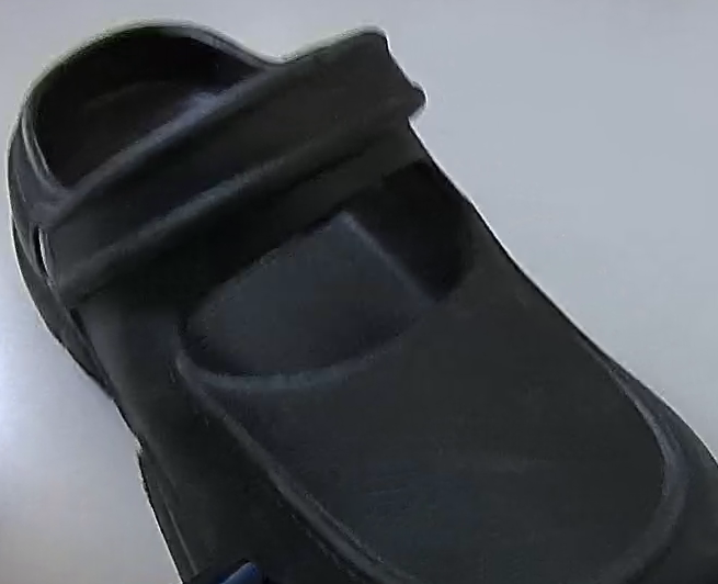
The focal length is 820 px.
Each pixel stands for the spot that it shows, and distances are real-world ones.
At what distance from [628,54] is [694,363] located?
159mm

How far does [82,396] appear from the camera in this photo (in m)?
0.249

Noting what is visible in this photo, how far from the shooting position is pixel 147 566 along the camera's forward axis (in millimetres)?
218

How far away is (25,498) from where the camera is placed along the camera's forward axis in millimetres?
230

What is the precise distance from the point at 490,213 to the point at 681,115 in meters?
0.103

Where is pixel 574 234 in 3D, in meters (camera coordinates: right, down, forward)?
(0.076, -0.021, 0.279)

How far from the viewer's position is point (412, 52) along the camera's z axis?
338 millimetres

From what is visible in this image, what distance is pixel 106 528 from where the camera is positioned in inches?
8.82

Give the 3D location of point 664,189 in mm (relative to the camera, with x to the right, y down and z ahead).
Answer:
(115, -41, 292)

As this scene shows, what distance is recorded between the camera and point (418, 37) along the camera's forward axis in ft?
1.126

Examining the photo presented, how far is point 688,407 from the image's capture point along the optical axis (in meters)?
0.238

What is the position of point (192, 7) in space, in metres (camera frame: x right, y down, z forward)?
(-0.082, -0.134, 0.362)

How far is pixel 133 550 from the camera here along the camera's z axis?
22.0 cm

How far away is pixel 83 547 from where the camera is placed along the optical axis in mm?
221
